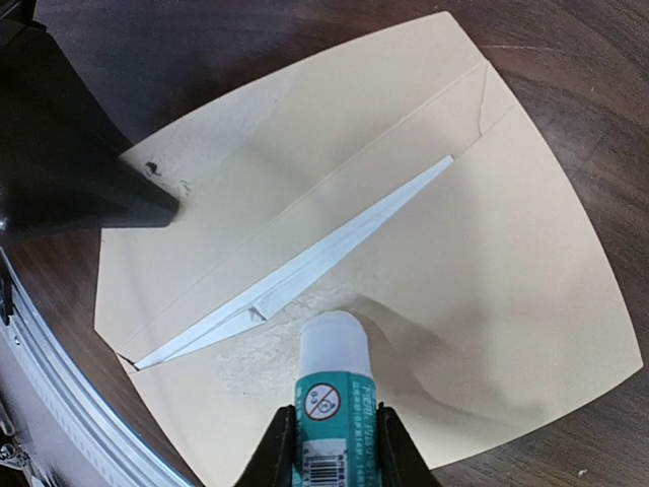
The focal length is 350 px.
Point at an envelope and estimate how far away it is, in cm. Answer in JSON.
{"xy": [507, 233], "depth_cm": 8.9}
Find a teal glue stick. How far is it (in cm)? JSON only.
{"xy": [333, 396], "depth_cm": 8.0}
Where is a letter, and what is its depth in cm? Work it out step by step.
Position in the image: (304, 269)
Edge pixels: (292, 260), (309, 285)
Size in pixels = √((309 − 292)² + (285 − 260)²) = 30 px
True size ≈ 1.0 cm
Distance from the camera = focal length × true size / size in pixels = 350 × 1.0 / 30 = 11.7 cm
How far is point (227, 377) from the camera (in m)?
0.134
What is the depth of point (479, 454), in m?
0.102
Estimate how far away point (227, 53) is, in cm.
11.5
